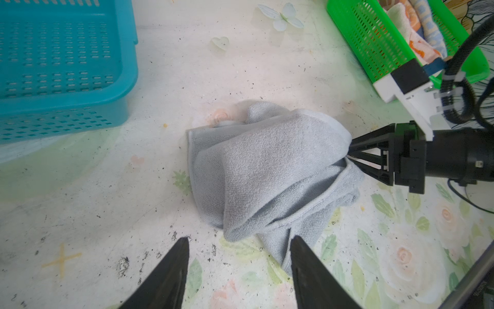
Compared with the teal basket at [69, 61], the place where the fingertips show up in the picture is lower.
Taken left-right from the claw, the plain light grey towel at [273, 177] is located 3.6 centimetres to the right.
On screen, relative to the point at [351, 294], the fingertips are higher.
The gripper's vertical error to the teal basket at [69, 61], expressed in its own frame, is 8.1 centimetres up.
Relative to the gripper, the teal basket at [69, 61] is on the left.
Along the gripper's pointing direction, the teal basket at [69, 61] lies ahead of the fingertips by 22.0 centimetres.
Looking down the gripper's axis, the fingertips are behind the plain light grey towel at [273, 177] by 8.8 centimetres.
